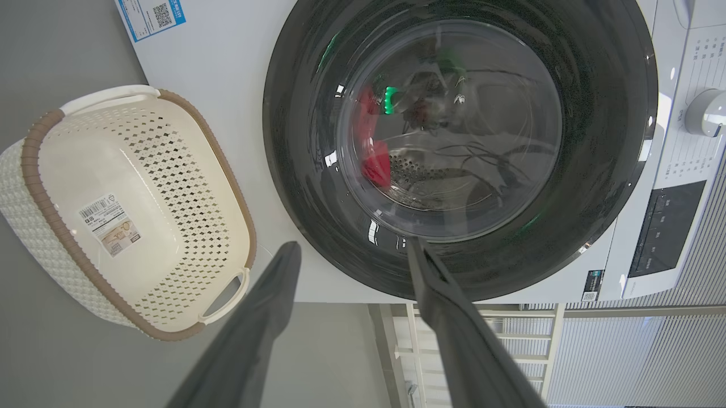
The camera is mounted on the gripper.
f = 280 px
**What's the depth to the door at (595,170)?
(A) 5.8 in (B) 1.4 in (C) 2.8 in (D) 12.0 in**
D

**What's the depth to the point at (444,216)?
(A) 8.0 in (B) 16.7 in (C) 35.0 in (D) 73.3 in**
B

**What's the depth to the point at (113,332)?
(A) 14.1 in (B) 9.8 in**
A

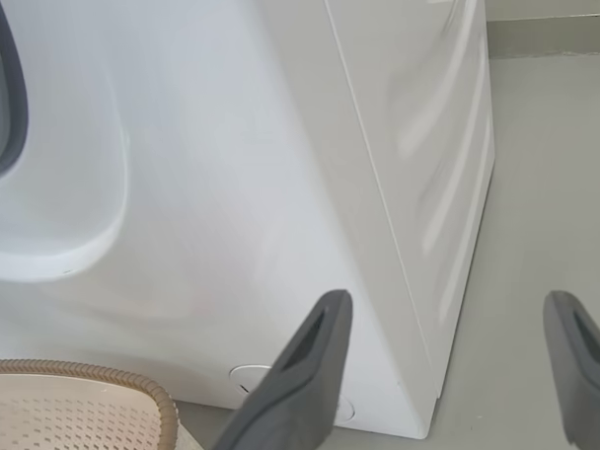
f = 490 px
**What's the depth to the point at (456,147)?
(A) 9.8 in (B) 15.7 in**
B

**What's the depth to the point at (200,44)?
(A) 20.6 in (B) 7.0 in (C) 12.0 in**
B

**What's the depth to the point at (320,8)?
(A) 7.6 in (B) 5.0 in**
A

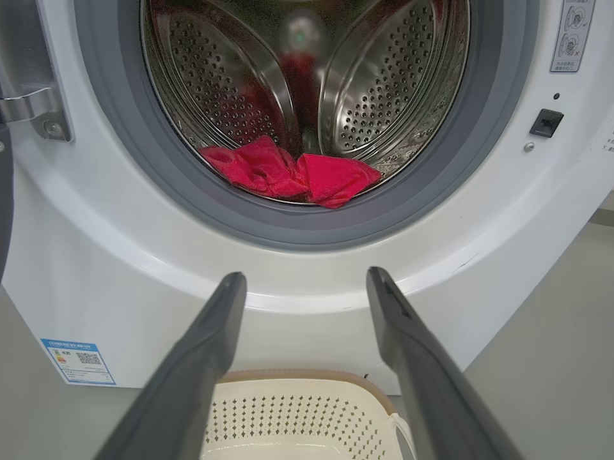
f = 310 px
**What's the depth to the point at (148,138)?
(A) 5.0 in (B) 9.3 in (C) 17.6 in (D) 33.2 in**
B

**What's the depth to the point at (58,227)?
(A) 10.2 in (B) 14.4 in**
A

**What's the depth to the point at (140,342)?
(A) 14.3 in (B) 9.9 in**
A

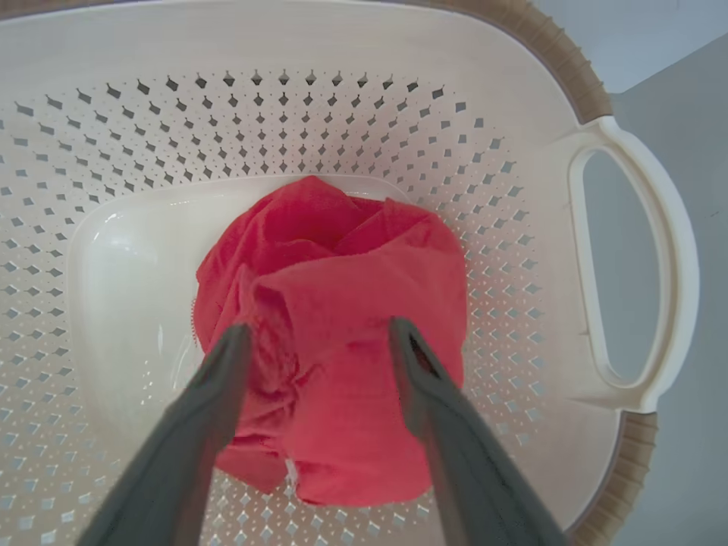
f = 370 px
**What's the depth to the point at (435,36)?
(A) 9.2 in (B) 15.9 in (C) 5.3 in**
C

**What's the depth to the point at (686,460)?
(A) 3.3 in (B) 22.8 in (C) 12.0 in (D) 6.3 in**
C

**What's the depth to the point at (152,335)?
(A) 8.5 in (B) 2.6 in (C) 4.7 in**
A

